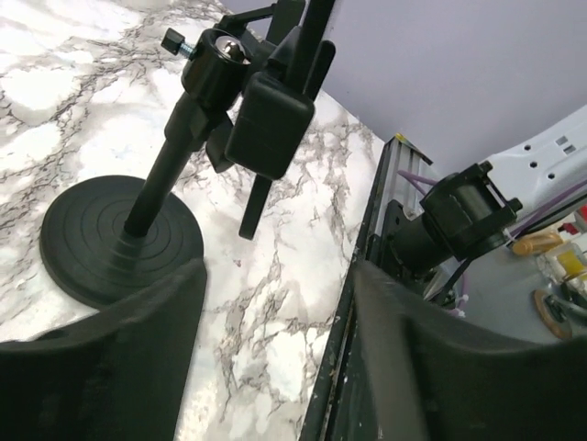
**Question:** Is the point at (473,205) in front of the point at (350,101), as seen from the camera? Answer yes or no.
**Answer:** yes

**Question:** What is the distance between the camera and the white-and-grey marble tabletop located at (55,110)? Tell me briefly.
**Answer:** Looks like 30.0 centimeters.

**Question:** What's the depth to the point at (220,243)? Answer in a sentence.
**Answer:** That's 32.2 centimeters.

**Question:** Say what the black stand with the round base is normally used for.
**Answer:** Holding something upright

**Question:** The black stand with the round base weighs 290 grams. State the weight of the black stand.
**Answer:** 290 grams

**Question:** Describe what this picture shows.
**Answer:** A black stand with a round base sits on a white-and-grey marble-patterned surface, with part of a white and black mechanical arm to the right and blurry dark gripper fingers at the bottom.

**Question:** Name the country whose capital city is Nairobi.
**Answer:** Nairobi is the capital of Kenya.

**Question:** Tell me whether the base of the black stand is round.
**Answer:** Yes, the base of the black stand is round.

